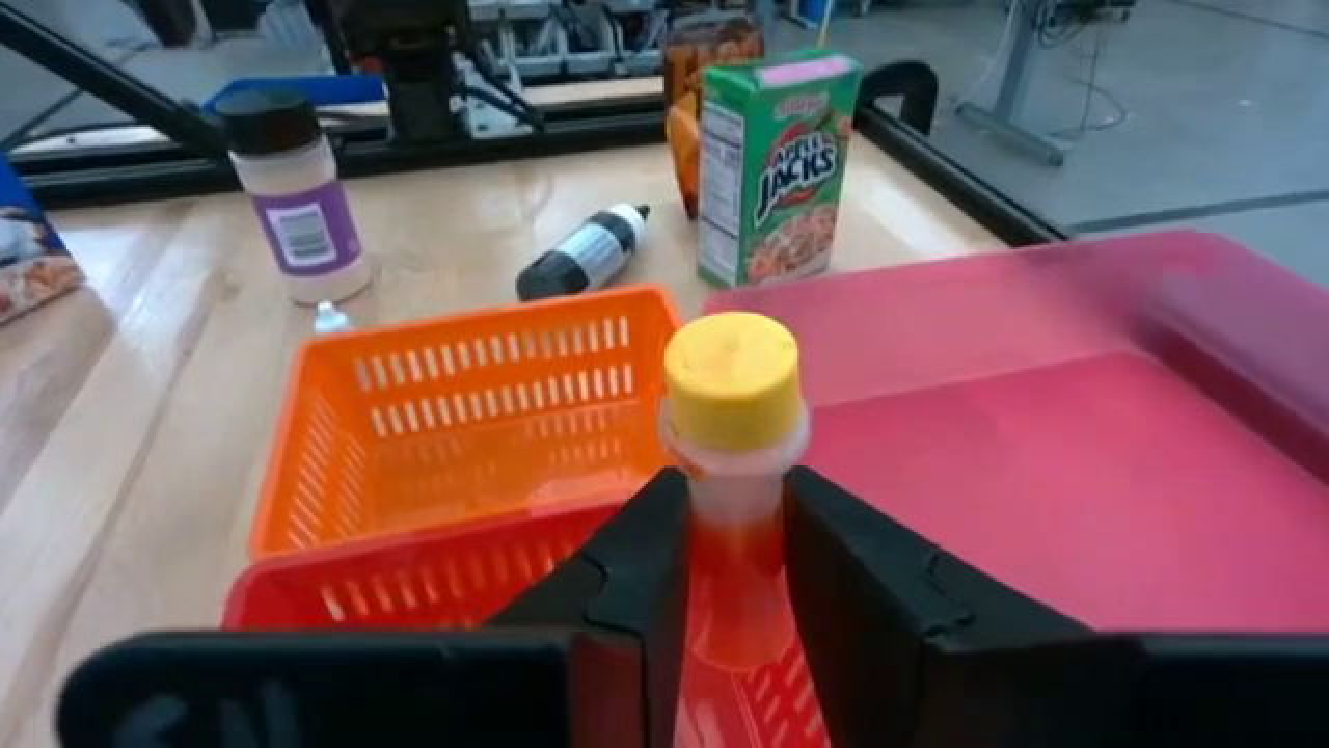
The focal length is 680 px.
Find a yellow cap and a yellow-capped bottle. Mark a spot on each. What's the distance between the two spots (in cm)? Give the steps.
Yellow cap: pixel (731, 354), depth: about 9.1 cm
Yellow-capped bottle: pixel (736, 424), depth: about 8.8 cm
Offset across the image: about 0.9 cm
Depth offset = 9.1 - 8.8 = 0.3 cm
Straight-line distance = sqrt(offset across the image^2 + depth offset^2) = sqrt(0.9^2 + 0.3^2) = 0.9 cm
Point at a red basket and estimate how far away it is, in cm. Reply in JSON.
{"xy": [422, 580], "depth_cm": 20.4}
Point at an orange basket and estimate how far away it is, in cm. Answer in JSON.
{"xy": [468, 416], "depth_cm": 30.3}
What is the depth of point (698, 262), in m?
0.40
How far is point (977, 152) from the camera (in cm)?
261.2
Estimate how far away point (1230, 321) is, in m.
0.30
